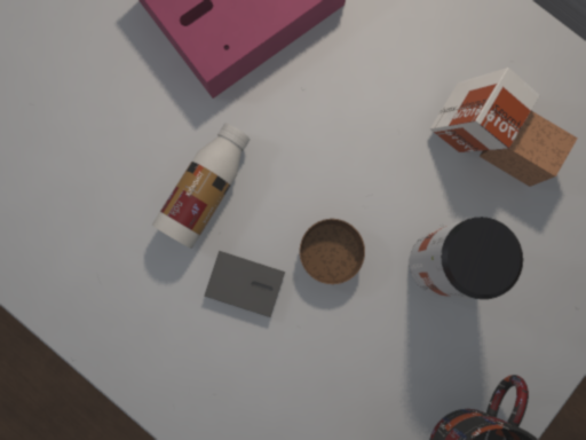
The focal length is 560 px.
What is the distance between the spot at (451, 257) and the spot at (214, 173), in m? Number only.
0.228
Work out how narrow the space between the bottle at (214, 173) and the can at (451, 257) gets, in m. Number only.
0.188
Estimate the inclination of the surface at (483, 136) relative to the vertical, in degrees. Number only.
0
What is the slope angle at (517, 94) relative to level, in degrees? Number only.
19
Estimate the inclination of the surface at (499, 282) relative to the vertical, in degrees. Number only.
89
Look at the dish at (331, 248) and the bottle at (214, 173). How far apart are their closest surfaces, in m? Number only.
0.086
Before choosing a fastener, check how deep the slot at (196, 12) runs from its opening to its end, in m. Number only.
0.022
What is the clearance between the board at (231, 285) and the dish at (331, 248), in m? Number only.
0.018
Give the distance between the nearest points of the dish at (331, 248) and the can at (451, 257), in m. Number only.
0.047
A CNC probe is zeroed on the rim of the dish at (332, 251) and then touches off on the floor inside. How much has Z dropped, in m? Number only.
0.023
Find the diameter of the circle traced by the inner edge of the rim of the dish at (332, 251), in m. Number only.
0.061
